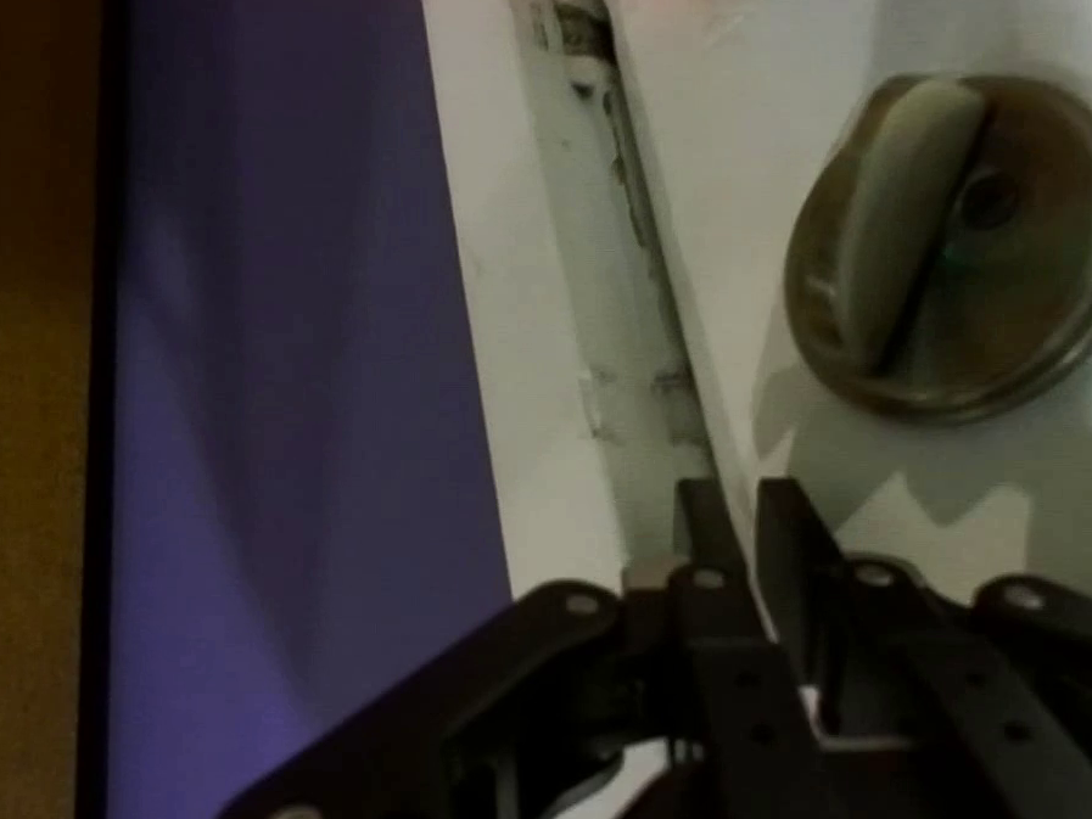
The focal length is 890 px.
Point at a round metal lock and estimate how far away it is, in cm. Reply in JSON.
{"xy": [1039, 284], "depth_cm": 14.6}
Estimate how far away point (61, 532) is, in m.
0.444
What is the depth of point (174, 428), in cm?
43.1
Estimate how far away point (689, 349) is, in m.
0.208
